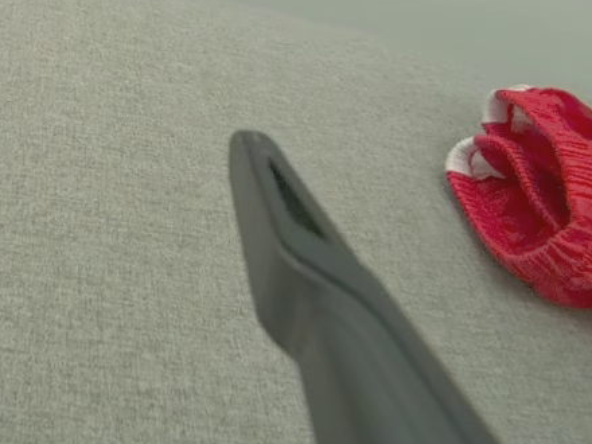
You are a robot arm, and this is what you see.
Input: I want the one farther from the camera, pixel (404, 197) or pixel (22, 299).
(a) pixel (404, 197) (b) pixel (22, 299)
Output: (a) pixel (404, 197)
Input: quick q: pixel (563, 289) under 10 centimetres from the cam?
(a) Yes (b) No
Output: (b) No
Input: What's the 3D distance pixel (404, 197) to pixel (22, 299)?
(a) 4 centimetres (b) 19 centimetres (c) 38 centimetres (d) 9 centimetres
Output: (b) 19 centimetres
Input: How far does pixel (182, 166) sit from pixel (577, 152)?
(a) 16 centimetres (b) 34 centimetres (c) 3 centimetres (d) 7 centimetres
Output: (a) 16 centimetres
Input: How far back from the lens is pixel (556, 367)?
(a) 18 centimetres (b) 29 centimetres
Output: (b) 29 centimetres
Input: depth of pixel (491, 386)
(a) 7 centimetres (b) 55 centimetres (c) 13 centimetres (d) 27 centimetres
Output: (d) 27 centimetres
